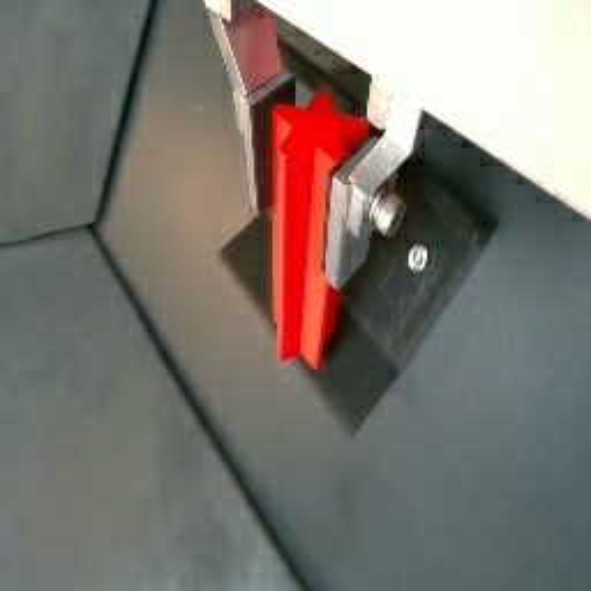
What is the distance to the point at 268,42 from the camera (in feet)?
0.412

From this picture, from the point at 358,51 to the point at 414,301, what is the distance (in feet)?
0.459

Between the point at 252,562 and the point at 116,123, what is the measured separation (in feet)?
1.003

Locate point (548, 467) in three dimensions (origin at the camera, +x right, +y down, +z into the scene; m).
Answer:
(0.129, 0.064, 0.177)

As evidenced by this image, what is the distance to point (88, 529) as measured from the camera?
0.923 feet

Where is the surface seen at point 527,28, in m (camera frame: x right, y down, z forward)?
(0.037, -0.031, 0.055)

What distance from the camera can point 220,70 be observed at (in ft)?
0.873

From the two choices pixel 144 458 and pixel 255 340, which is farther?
pixel 144 458

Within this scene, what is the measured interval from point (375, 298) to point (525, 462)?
0.324 ft

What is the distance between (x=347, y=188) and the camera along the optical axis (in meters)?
0.104

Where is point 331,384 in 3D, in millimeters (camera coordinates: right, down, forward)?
(24, 38, 203)

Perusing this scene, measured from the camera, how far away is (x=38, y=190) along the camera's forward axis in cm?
35.2

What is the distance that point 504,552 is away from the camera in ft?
0.631

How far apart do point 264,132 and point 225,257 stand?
0.353 ft

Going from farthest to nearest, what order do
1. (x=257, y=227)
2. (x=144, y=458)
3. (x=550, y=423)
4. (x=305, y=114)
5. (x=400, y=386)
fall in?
(x=144, y=458), (x=257, y=227), (x=400, y=386), (x=550, y=423), (x=305, y=114)

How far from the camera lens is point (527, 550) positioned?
186mm

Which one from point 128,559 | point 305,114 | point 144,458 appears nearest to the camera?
point 305,114

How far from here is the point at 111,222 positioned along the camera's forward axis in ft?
1.191

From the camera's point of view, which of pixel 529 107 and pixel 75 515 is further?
pixel 75 515

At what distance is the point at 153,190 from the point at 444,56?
30.1cm

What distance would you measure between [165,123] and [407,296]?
229 mm

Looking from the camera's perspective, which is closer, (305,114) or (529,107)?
(529,107)

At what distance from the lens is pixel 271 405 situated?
0.272m
